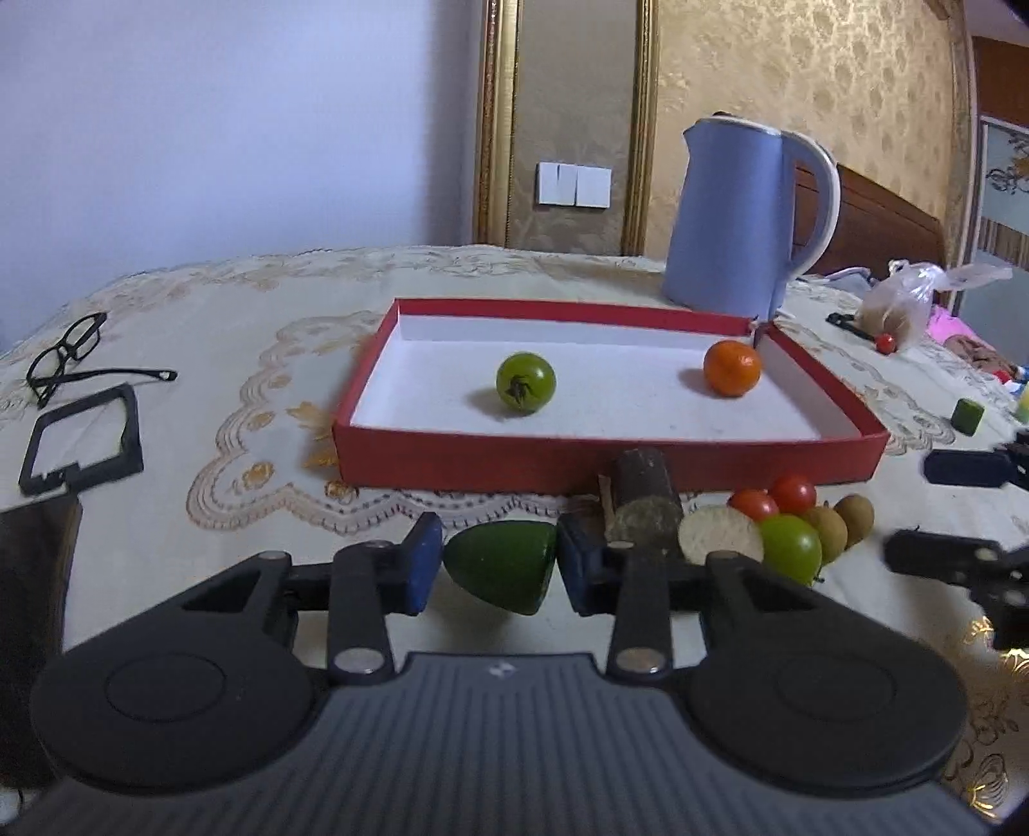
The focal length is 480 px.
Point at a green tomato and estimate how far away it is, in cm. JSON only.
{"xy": [525, 382], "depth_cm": 26.4}
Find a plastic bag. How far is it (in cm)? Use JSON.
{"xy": [901, 308], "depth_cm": 43.7}
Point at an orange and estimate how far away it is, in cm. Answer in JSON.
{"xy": [732, 368], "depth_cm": 30.7}
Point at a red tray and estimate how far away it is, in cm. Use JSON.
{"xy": [449, 450], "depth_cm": 20.5}
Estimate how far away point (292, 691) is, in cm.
5.0
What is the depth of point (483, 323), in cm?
36.7
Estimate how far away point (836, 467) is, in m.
0.22
